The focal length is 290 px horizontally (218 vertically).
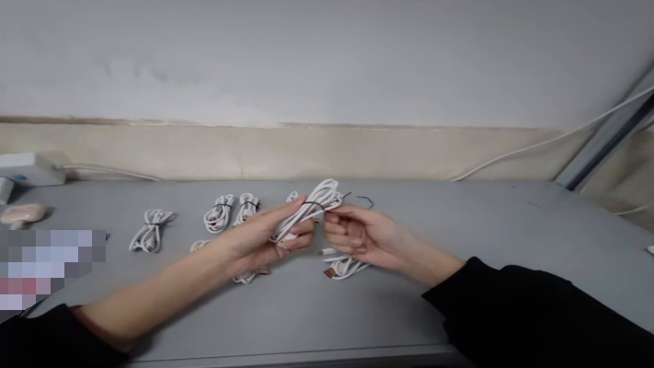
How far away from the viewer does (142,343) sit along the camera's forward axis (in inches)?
8.16

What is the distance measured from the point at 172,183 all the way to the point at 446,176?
0.518m

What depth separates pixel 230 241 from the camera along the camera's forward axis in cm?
24.6

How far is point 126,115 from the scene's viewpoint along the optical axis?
1.503ft

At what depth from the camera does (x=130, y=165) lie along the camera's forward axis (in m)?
0.496

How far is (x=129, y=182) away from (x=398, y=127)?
48.8 cm

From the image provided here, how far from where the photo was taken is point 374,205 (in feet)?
1.576

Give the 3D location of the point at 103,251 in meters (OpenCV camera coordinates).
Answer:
(-0.271, 0.107, 0.327)

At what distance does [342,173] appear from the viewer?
0.556m

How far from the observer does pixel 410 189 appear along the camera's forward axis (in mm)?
549

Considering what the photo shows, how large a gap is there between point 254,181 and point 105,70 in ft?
0.952

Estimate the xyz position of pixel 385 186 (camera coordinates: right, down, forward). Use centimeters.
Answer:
(10.9, 0.7, 55.5)

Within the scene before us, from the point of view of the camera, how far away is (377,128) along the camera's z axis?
52.8cm

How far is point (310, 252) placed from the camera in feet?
1.126

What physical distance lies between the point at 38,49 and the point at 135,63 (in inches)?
4.50

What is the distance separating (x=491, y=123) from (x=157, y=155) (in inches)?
22.73

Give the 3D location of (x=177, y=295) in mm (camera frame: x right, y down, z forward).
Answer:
(-123, 121, 217)
